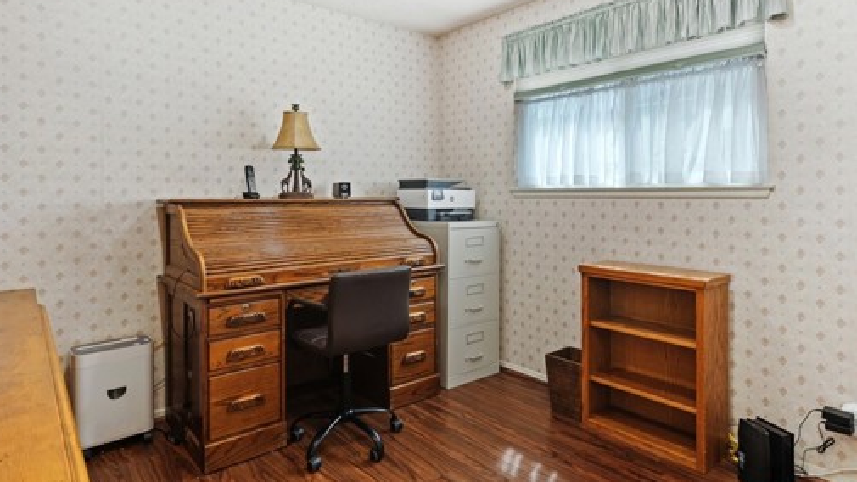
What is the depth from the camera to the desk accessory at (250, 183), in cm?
270.0
